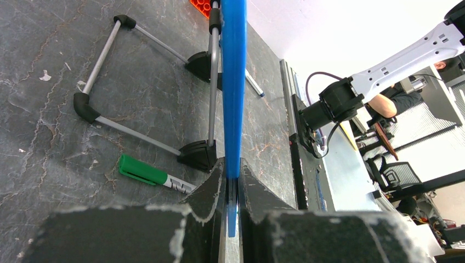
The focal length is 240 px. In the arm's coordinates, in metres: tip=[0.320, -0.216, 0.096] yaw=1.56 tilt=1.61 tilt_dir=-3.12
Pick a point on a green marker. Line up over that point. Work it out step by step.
Green marker: at (134, 169)
Where the gripper would land: (158, 208)
Gap right in the image ≈ -0.031 m
Gap up in the image ≈ 0.020 m
Image right, in the arm's axes = (cos(yaw), sin(yaw)) = (cos(1.56), sin(1.56)) = (0.011, 1.000)
Image up, in the arm's axes = (-sin(yaw), cos(yaw)) = (-1.000, 0.011)
Move = gap right * image right + gap up * image up = -0.031 * (0.011, 1.000) + 0.020 * (-1.000, 0.011) = (-0.020, -0.031) m
Target = tip + move = (0.320, -0.216) + (-0.020, -0.031) = (0.300, -0.247) m
Distance to move = sqrt((-0.020)^2 + (-0.031)^2) = 0.037 m
Already lined up (within 0.02 m)? 0.037 >= 0.02, so no
